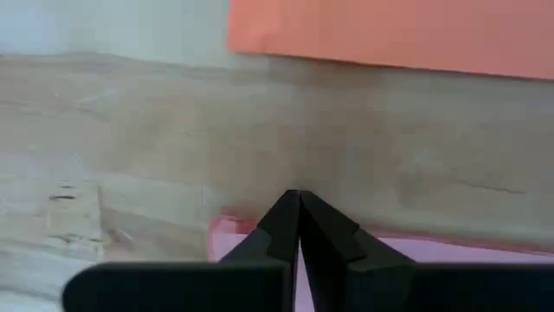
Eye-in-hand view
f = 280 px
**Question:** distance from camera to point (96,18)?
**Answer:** About 10.7 cm.

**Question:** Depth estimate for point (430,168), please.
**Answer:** About 9.4 cm.

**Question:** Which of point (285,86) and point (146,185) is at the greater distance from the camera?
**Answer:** Point (146,185).

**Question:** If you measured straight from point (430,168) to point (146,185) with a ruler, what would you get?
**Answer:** About 11.1 cm.

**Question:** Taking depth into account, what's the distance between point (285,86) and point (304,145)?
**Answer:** About 2.2 cm.

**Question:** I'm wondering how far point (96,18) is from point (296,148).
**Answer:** About 9.2 cm.

